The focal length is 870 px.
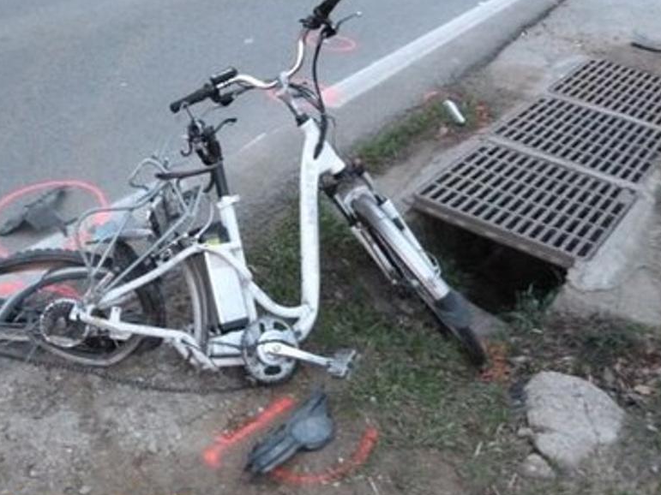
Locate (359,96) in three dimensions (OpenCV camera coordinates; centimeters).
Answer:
(20, -105, 600)

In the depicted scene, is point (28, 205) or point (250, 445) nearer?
point (250, 445)

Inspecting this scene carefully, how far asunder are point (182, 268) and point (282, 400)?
2.05 ft

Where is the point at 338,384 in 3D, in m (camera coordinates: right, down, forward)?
(0.03, 0.53, 3.36)

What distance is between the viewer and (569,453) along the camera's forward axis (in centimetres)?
312

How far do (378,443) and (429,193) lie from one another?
189 centimetres

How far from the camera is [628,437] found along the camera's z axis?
3.23 m

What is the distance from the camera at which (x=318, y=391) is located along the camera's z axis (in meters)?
3.25

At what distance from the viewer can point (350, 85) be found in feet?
20.3

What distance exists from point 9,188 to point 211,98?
1998mm

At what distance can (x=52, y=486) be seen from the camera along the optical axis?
9.13ft

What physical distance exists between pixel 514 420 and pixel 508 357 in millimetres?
477

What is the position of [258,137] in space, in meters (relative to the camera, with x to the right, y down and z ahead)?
(-0.44, -0.68, 5.30)

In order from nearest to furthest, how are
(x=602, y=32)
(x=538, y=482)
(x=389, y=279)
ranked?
(x=538, y=482) → (x=389, y=279) → (x=602, y=32)

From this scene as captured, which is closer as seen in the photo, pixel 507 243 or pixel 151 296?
pixel 151 296

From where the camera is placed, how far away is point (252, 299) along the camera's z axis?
324 cm

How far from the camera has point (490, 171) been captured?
16.2 feet

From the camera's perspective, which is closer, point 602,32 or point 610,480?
point 610,480

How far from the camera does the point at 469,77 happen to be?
6.38 metres

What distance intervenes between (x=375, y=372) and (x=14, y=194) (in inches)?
88.8

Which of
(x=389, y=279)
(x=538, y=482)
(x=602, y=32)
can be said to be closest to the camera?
(x=538, y=482)

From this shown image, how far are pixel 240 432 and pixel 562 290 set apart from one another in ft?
5.64

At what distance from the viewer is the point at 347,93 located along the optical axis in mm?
6036
